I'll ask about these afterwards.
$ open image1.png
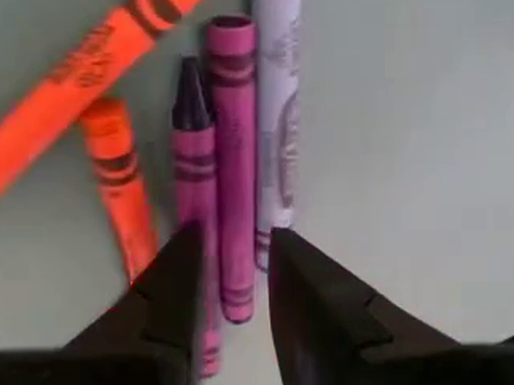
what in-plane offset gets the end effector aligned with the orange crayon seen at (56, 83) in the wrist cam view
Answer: 0.034 meters left and 0.037 meters up
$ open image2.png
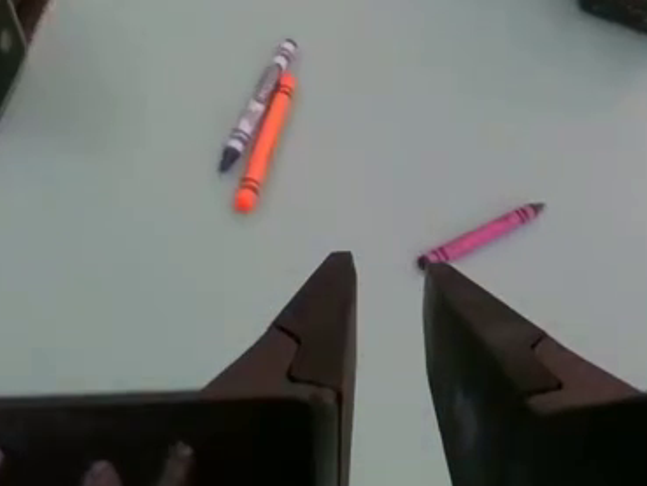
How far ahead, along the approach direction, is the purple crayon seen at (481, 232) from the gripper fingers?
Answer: around 0.177 meters
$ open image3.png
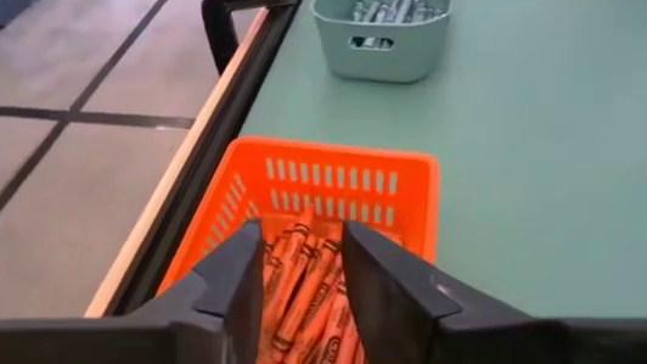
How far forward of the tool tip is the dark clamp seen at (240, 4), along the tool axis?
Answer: around 0.399 meters
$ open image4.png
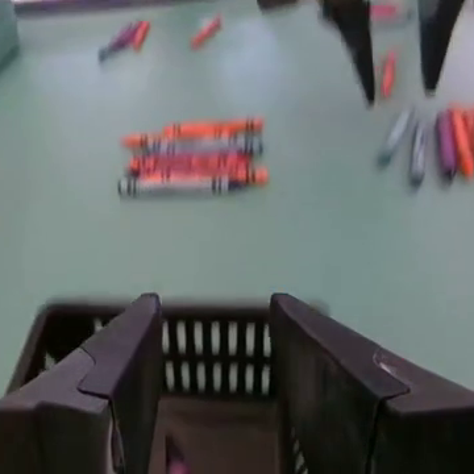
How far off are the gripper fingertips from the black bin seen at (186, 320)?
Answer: around 0.064 meters
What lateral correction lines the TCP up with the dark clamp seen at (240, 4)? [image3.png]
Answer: 0.042 meters left
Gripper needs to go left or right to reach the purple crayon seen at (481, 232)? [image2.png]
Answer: right
